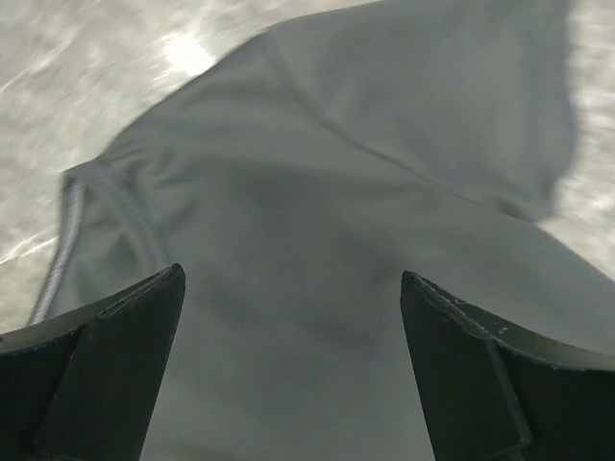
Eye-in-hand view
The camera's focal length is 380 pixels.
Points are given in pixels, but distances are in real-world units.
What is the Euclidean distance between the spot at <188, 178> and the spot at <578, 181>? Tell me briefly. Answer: 230mm
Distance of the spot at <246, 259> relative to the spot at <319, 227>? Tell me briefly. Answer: Around 44mm, point to point.
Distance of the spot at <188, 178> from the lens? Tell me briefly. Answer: Maybe 194mm.
